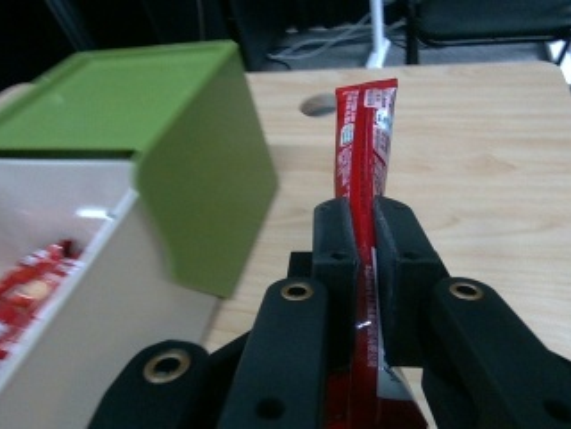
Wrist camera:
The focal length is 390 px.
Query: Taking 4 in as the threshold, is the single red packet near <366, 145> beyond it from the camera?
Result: Yes.
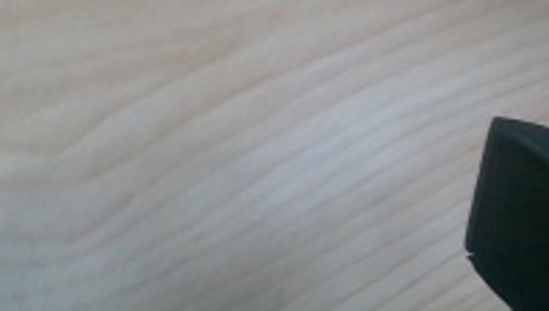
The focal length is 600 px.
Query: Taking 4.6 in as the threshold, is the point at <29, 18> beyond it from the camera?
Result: Yes.
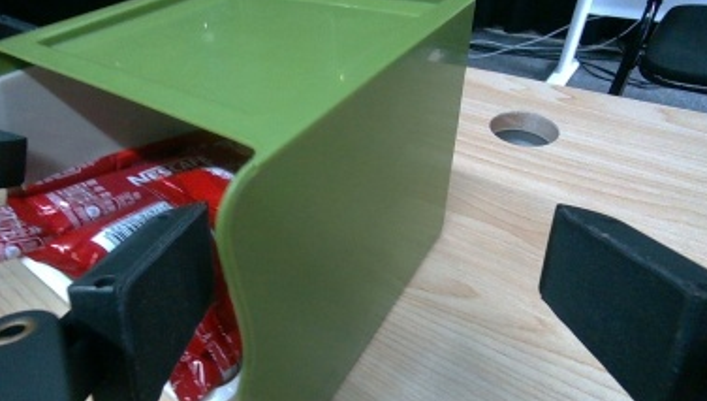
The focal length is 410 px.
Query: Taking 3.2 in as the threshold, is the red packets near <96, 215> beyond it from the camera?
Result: Yes.
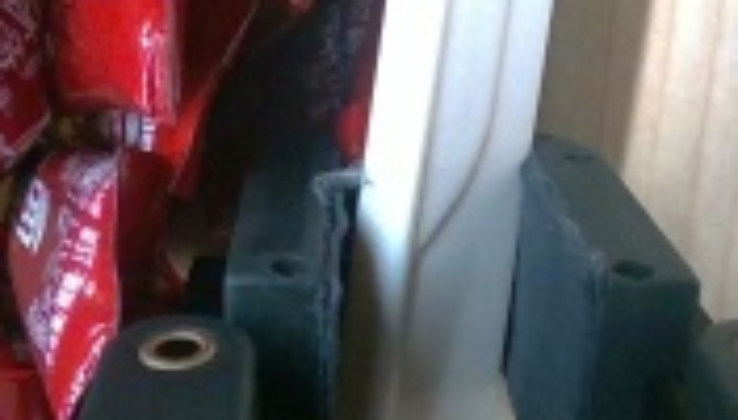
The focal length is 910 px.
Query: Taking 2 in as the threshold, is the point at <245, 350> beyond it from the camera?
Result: Yes.
